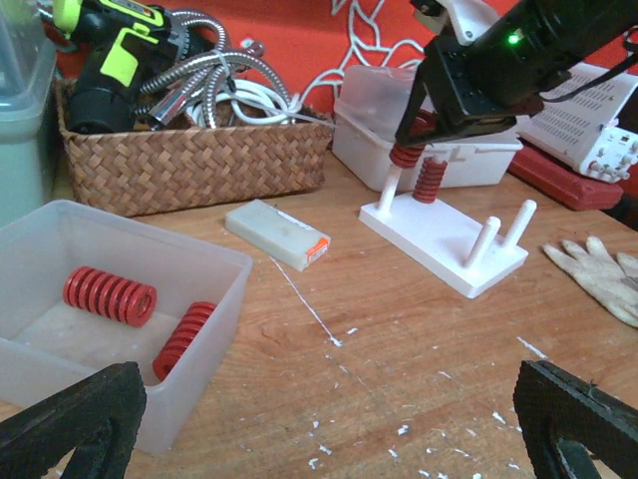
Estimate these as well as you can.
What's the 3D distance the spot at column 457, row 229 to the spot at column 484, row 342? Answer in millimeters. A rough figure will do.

161 mm

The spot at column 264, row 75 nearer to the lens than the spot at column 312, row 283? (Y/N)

N

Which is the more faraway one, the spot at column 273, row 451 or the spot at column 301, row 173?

The spot at column 301, row 173

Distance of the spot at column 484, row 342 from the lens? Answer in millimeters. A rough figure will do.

327 mm

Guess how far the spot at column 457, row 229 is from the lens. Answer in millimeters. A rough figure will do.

451 mm

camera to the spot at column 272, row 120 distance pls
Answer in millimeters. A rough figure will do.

424 mm

